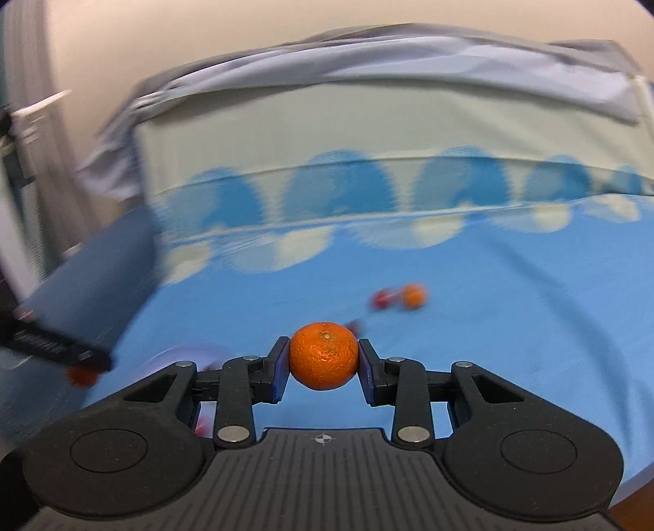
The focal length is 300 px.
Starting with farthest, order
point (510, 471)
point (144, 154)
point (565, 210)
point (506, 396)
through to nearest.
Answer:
1. point (144, 154)
2. point (565, 210)
3. point (506, 396)
4. point (510, 471)

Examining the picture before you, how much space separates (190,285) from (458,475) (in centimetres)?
66.5

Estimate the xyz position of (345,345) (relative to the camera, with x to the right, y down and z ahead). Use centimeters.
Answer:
(0.8, 2.9, 12.4)

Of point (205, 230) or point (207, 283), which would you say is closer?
point (207, 283)

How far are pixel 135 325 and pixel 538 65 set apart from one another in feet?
3.616

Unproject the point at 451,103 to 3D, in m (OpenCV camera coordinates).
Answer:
(0.282, -0.384, 0.571)

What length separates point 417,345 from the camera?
1.234ft

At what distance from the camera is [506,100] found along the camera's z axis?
0.546 m

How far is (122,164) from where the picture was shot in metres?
0.673

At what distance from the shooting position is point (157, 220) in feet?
2.288

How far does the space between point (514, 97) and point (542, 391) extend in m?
0.655

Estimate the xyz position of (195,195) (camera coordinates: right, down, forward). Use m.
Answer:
(-0.316, -0.191, 0.678)

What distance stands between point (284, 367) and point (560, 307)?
43.7 centimetres

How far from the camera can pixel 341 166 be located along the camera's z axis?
650 mm

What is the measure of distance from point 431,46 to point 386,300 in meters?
0.575

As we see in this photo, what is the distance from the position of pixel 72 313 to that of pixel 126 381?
0.158 meters

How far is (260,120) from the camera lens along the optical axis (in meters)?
0.618

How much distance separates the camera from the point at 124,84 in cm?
69.7

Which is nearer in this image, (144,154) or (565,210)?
(565,210)

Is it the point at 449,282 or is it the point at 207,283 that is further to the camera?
the point at 207,283

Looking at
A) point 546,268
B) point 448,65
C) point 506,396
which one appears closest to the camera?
point 506,396

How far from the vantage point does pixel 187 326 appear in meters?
0.502

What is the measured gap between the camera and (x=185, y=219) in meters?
0.697
